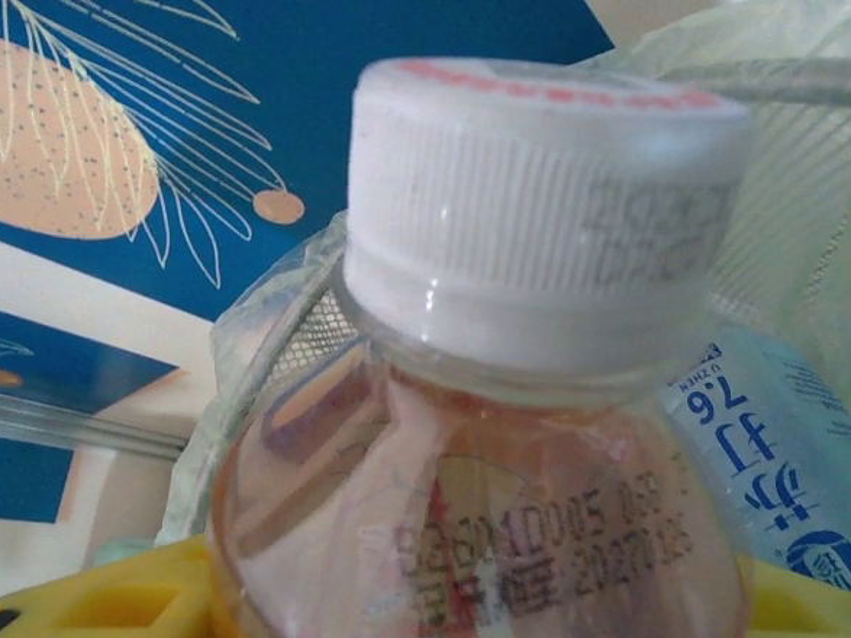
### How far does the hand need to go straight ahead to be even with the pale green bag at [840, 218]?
5.0 centimeters

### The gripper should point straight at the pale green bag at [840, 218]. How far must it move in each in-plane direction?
8.4 centimeters to the right, 4.3 centimeters up

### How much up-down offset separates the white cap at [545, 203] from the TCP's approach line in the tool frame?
6.0 centimeters up

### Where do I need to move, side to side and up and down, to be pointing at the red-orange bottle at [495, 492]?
0.5 centimeters to the right, 3.2 centimeters up

